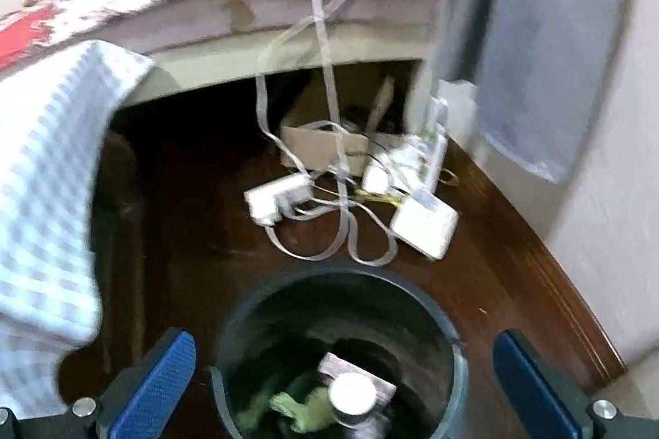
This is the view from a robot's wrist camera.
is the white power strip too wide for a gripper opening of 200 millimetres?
No
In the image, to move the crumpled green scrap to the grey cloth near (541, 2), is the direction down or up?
Up
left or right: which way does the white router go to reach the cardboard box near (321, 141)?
Left
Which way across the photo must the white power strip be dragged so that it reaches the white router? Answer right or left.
Right
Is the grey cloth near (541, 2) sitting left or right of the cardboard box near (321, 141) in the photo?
Right
